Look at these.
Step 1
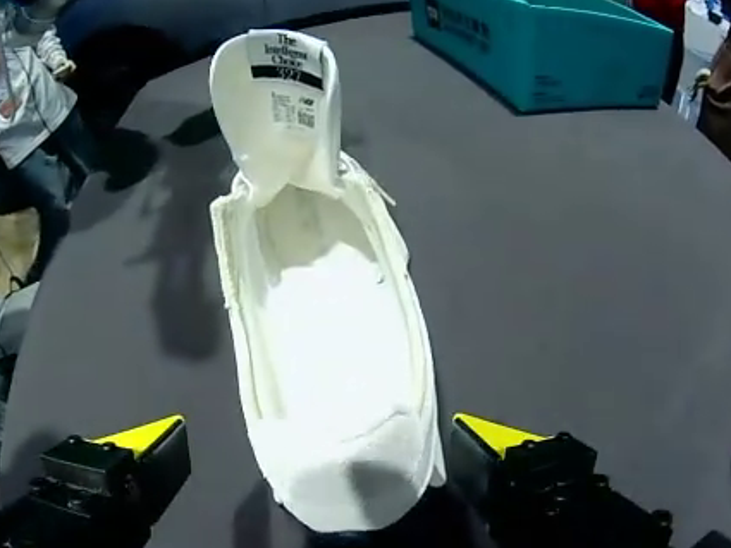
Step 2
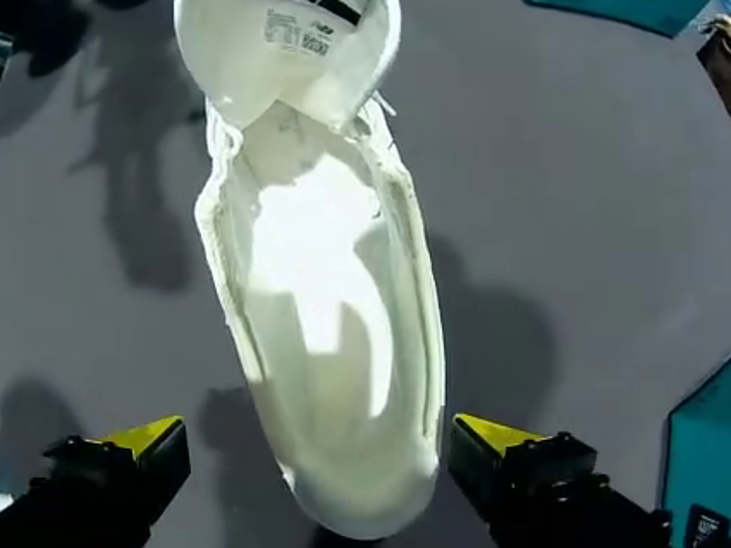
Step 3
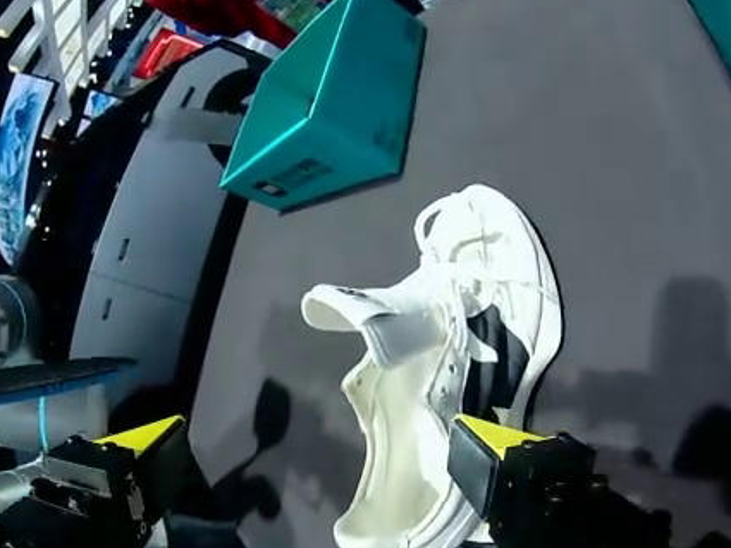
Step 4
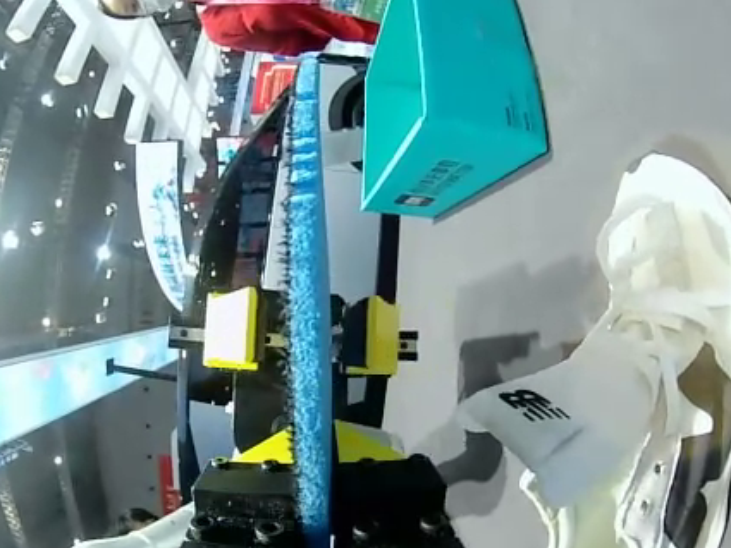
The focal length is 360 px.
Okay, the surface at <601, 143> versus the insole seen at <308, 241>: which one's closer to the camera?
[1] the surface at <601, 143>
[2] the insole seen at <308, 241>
[2]
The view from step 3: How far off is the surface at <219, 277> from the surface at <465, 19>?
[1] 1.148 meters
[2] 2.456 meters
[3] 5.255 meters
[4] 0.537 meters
[2]
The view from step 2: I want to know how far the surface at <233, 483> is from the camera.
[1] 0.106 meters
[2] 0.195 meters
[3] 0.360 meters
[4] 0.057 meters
[2]
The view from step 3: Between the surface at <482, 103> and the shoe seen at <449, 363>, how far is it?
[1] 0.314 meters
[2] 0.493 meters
[1]
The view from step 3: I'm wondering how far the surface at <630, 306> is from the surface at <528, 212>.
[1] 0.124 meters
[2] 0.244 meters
[1]
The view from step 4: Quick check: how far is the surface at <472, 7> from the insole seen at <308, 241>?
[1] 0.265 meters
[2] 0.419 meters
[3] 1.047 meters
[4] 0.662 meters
[2]
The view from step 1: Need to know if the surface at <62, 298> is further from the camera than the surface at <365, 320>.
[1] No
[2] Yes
[2]
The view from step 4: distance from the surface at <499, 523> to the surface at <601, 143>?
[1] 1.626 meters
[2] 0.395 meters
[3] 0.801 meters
[2]
